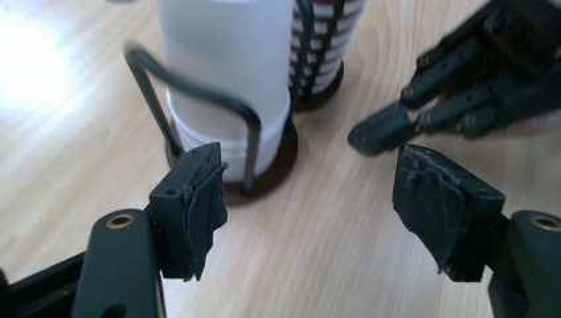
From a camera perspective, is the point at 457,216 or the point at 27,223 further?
the point at 27,223

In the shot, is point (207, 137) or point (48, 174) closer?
point (207, 137)

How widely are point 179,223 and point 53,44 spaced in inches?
11.85

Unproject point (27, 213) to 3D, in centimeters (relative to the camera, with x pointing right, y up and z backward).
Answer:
(-18.2, -3.9, -20.5)

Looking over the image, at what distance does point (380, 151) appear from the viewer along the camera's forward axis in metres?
0.191

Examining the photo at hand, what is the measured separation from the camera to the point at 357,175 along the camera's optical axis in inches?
9.79

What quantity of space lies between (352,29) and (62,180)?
0.810 feet

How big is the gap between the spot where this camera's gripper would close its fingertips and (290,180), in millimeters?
126

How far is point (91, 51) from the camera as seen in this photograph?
27.2cm

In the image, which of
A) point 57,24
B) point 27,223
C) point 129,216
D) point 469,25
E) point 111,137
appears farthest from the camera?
point 57,24

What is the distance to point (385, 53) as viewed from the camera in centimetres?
31.8

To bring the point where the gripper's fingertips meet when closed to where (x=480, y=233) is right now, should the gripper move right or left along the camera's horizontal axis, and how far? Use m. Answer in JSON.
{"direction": "right", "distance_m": 0.039}

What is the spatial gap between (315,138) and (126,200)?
162 mm

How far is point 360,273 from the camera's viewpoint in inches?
8.43

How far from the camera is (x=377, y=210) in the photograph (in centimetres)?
23.7

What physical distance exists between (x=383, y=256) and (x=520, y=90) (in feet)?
0.463

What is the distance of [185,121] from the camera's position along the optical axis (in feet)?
0.552

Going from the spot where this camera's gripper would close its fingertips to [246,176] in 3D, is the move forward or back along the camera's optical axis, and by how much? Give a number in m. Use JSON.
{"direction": "forward", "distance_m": 0.071}

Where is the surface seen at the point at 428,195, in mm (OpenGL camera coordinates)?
(43, -10, -83)

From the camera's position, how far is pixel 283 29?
130 millimetres

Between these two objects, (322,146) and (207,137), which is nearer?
(207,137)

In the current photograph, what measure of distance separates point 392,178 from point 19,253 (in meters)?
0.285

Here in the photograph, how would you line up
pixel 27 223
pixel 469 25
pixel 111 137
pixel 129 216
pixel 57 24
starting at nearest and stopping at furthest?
pixel 129 216 < pixel 469 25 < pixel 27 223 < pixel 111 137 < pixel 57 24

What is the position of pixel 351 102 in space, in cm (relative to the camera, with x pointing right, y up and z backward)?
(6.9, 5.5, -28.2)

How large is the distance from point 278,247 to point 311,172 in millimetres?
68

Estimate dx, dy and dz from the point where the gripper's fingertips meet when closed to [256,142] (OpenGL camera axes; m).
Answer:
(-0.022, 0.016, -0.026)

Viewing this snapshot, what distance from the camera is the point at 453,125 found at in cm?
16.3
